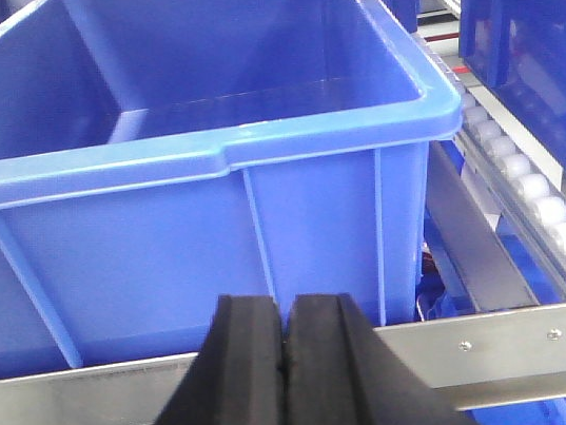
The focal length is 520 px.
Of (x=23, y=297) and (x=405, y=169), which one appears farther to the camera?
(x=23, y=297)

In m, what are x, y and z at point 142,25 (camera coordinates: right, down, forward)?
(-0.176, -0.234, 0.652)

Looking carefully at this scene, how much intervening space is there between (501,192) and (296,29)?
330 mm

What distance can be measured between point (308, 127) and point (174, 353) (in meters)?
0.183

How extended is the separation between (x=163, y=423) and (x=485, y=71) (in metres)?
0.639

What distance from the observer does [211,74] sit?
685 mm

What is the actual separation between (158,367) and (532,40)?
0.428 m

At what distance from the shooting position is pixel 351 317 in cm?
10.1

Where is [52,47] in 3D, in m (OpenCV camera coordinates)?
(-0.254, -0.182, 0.575)

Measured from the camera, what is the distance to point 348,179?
0.268 metres

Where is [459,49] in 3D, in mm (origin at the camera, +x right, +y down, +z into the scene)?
(237, -220, 702)

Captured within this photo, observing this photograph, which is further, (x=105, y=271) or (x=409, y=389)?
(x=105, y=271)

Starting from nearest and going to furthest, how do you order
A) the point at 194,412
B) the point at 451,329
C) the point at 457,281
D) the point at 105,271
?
the point at 194,412 → the point at 105,271 → the point at 451,329 → the point at 457,281

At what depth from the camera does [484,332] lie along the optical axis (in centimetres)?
33.5

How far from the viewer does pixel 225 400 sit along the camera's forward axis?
0.080 m

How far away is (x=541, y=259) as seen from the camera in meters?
0.422

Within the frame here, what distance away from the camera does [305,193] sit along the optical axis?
272 millimetres

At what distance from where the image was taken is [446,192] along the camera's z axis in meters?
0.427

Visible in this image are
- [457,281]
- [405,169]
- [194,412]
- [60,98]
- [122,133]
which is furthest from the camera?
[122,133]

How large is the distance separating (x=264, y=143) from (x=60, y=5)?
1.612 feet

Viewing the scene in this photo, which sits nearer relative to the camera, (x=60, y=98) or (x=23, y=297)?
(x=23, y=297)

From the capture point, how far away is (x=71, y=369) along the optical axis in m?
0.348
